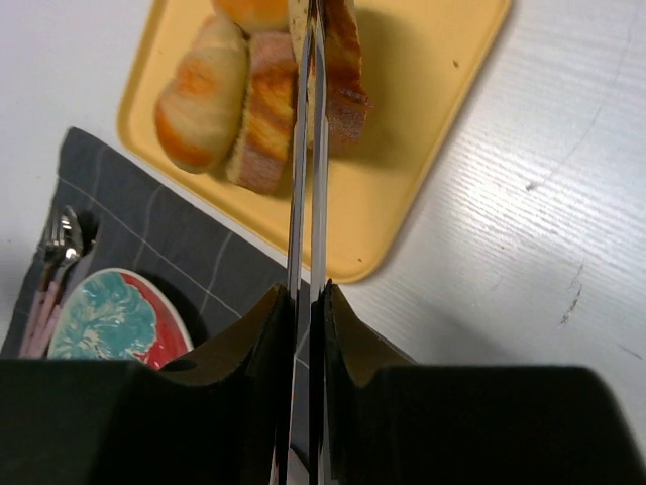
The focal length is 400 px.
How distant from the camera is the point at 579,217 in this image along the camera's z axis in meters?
0.20

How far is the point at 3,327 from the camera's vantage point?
512 millimetres

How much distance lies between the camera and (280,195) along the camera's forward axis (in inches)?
11.63

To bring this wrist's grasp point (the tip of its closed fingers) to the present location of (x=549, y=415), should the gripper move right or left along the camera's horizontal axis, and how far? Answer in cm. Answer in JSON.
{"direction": "right", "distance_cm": 2.4}

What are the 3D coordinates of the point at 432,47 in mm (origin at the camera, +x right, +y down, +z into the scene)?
(67, -123, 241)

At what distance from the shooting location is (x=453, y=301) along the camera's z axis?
0.24 metres

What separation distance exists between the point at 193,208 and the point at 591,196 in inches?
11.29

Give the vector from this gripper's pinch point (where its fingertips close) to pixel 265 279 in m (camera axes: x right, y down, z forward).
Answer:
(-0.037, 0.007, 0.152)

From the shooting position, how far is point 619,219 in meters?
0.20

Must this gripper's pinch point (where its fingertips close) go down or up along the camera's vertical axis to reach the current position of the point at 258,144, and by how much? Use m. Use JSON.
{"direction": "up", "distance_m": 0.079}

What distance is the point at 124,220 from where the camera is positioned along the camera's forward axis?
38.8cm

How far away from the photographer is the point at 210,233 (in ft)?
1.08

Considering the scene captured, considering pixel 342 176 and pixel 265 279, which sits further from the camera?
pixel 265 279

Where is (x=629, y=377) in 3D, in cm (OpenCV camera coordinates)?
(15.2, 6.4, 19.5)

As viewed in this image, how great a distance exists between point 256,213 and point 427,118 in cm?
14.2

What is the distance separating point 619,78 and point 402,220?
131 millimetres

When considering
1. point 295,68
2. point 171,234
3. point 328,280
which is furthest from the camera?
point 171,234

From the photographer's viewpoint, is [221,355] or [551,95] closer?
[221,355]

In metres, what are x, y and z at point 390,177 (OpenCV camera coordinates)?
(0.043, -0.046, 0.254)

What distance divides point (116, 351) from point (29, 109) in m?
0.34

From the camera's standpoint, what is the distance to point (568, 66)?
0.21 m

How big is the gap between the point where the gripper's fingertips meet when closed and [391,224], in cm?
12.0

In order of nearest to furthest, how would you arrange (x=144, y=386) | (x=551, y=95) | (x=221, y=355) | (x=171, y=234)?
(x=144, y=386) < (x=221, y=355) < (x=551, y=95) < (x=171, y=234)

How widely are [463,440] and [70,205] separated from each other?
50.4 centimetres

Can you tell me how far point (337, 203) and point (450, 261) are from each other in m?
0.08

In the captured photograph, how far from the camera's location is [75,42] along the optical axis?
0.44 metres
